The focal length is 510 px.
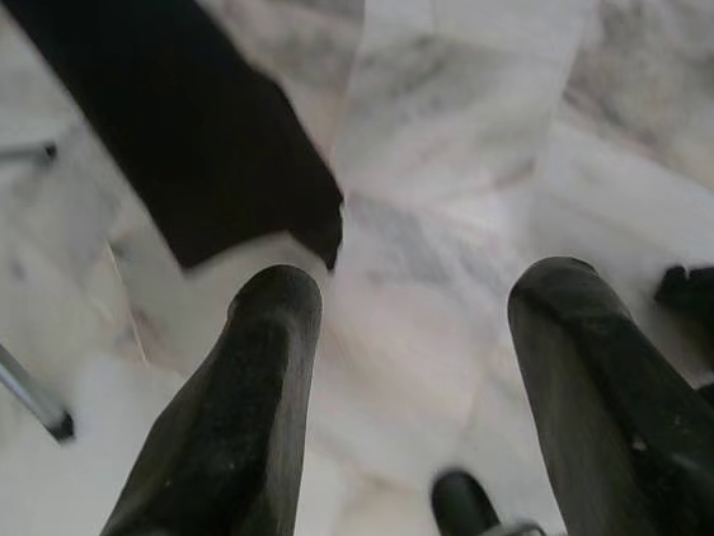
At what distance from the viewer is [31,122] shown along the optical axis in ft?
2.797

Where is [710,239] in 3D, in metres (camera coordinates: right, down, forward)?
(0.464, -0.037, 0.638)

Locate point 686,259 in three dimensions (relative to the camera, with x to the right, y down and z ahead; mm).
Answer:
(427, -11, 632)

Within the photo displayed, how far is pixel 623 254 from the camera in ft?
2.110

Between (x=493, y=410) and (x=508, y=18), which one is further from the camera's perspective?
(x=508, y=18)

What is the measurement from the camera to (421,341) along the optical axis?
63.7 centimetres

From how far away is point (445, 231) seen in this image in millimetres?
680

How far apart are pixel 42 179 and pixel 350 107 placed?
0.499 meters

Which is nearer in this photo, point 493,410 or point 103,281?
point 493,410

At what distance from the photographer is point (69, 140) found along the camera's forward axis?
83.0 centimetres

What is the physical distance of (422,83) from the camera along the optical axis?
30.24 inches

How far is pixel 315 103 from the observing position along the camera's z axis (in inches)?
30.57

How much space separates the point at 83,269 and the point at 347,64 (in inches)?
19.74

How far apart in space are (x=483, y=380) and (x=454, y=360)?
43 mm

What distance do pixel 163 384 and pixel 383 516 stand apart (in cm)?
32.0

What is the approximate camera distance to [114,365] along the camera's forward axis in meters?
0.674

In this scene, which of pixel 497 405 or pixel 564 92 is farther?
pixel 564 92

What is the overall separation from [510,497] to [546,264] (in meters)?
0.558

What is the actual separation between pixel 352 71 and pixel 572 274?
76.7cm

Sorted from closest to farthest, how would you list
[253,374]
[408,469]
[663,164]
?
[253,374]
[408,469]
[663,164]

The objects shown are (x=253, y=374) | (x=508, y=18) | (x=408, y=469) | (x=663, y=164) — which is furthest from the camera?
(x=508, y=18)

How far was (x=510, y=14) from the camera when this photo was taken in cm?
79.8

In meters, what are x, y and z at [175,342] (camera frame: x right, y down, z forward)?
(-0.237, 0.098, 0.673)
